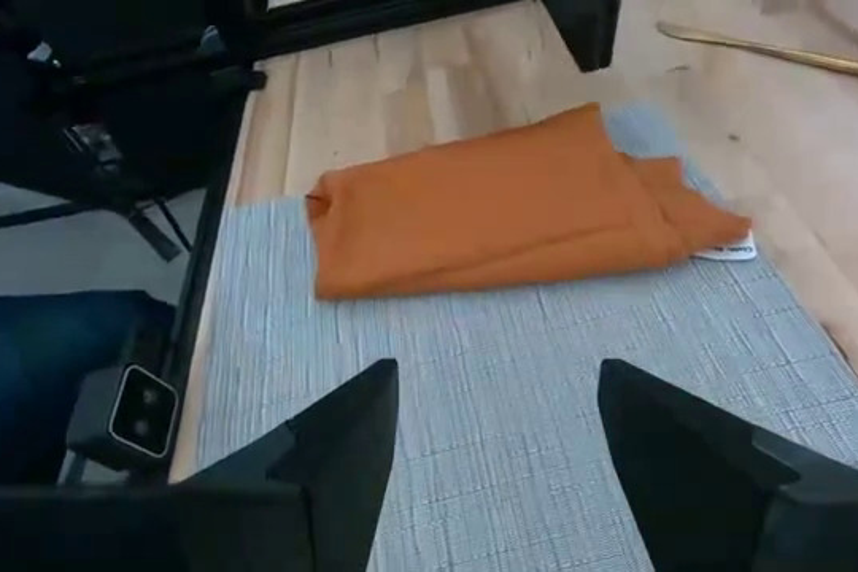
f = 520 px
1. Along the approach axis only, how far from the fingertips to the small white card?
The fingertips would draw level with the small white card after a forward move of 21.0 centimetres.
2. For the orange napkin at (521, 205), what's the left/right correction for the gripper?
For the fingers to line up with the orange napkin, the hand should shift 3.8 centimetres to the right.
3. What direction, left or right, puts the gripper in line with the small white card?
Compared with the jaws, the small white card is off to the right.
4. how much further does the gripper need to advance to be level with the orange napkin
Looking down the gripper's axis, the fingertips are behind the orange napkin by 25.2 centimetres.
